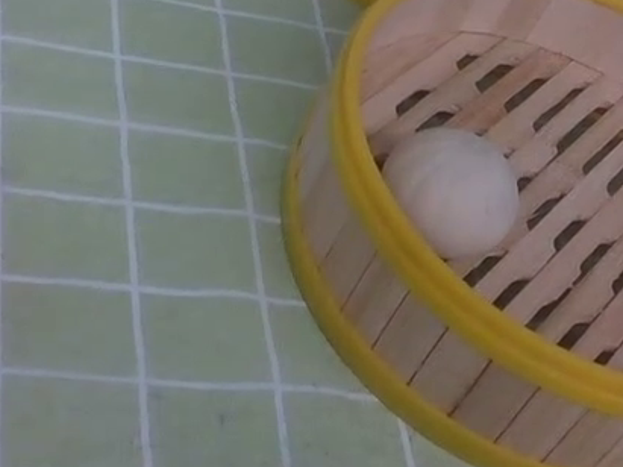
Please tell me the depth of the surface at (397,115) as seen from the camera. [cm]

Estimated at 56.9 centimetres.

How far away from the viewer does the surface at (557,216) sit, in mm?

I'd estimate 560 millimetres.

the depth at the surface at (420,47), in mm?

It's about 586 millimetres away.

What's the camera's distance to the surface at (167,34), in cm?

57.8 centimetres, roughly.

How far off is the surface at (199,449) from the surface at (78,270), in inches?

3.1 inches

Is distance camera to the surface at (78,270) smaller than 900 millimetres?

yes

